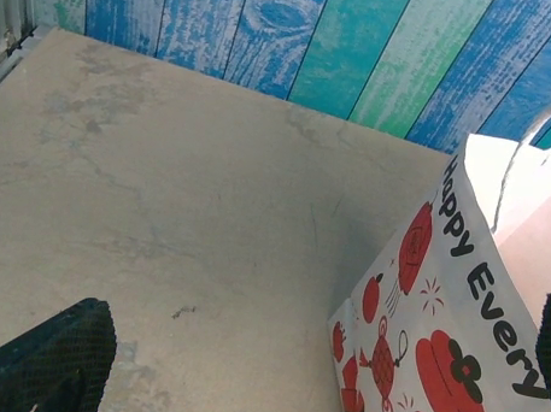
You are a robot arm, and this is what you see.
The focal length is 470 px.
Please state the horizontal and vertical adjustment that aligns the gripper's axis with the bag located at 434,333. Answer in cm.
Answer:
It's 6.0 cm right and 13.1 cm down.
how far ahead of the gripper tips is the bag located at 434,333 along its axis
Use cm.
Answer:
11.7 cm more.
